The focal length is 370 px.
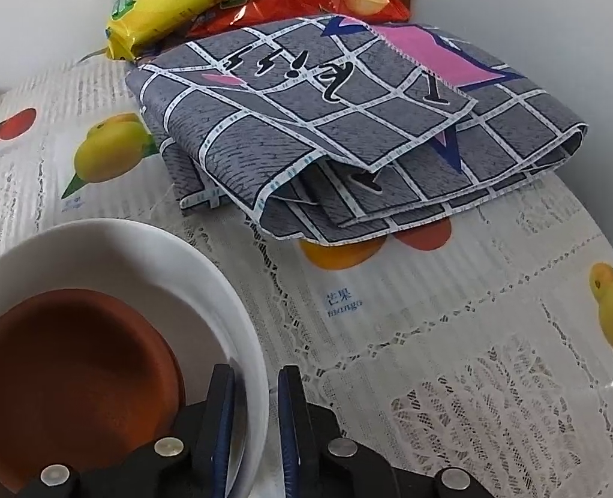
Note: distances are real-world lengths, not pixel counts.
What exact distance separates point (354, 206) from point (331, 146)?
29 millimetres

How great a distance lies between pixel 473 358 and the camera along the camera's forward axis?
0.484ft

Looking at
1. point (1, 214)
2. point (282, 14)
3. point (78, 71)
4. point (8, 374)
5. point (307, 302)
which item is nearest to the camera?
point (8, 374)

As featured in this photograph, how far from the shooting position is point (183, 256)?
0.361 feet

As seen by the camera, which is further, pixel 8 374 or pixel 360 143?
pixel 360 143

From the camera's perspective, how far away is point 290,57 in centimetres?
21.7

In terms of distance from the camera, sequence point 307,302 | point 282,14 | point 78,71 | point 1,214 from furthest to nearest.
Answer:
point 78,71
point 282,14
point 1,214
point 307,302

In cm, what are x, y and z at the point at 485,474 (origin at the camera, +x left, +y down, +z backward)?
(-7.7, 8.9, -11.8)

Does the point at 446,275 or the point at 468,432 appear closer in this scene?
the point at 468,432

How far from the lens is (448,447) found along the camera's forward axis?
0.126 m

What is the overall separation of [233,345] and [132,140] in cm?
18.6

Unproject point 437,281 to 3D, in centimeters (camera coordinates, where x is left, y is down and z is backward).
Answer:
(-6.4, 1.4, -17.1)

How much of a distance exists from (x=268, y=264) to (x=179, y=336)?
2.49 inches

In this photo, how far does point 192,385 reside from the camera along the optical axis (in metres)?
0.112

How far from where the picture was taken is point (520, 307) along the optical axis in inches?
6.39

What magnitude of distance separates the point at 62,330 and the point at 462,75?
0.277m

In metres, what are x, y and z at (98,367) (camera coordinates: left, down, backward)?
(0.069, 0.039, -0.104)

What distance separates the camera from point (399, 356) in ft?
0.489

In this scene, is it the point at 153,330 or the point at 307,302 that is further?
the point at 307,302

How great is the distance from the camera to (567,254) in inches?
7.21

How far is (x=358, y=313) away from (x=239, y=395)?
0.249ft

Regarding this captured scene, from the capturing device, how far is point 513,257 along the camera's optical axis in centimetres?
18.1

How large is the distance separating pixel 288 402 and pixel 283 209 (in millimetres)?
85
